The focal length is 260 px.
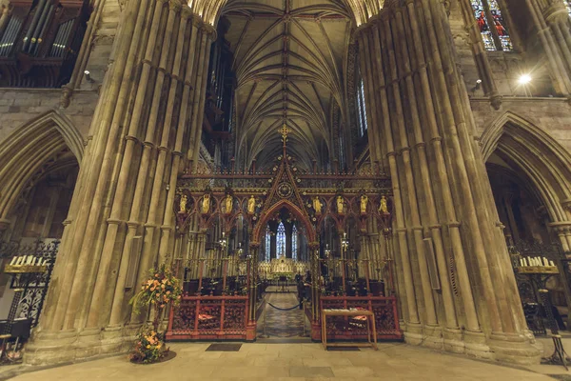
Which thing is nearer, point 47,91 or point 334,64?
point 47,91

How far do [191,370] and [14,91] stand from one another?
12.4 metres

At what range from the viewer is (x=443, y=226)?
23.5 ft

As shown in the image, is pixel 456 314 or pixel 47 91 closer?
pixel 456 314

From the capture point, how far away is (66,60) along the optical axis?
35.9 ft

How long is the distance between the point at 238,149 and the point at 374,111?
1868cm

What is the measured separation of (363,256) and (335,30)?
16.5 meters

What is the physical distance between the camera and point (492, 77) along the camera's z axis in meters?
10.6

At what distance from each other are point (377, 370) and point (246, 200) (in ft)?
18.7

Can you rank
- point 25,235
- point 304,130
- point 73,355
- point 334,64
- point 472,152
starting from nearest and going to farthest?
point 73,355
point 472,152
point 25,235
point 334,64
point 304,130

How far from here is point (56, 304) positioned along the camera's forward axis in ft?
19.6

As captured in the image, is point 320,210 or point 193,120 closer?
point 320,210

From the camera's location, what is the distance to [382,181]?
29.3ft

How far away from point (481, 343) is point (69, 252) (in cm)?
984

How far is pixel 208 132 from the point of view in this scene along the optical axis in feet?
51.9

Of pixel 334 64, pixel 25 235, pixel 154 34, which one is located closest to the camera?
pixel 154 34

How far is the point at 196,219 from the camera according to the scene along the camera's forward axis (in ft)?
42.4

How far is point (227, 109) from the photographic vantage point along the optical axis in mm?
17641

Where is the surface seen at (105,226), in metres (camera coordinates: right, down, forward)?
(-4.69, 0.93, 6.82)

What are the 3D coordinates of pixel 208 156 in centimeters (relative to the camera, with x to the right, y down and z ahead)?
(-470, -207, 1608)

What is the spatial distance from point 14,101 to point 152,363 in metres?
11.3

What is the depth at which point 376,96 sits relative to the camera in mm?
10367

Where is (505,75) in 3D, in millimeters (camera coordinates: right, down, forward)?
(9524, -4958, 11336)
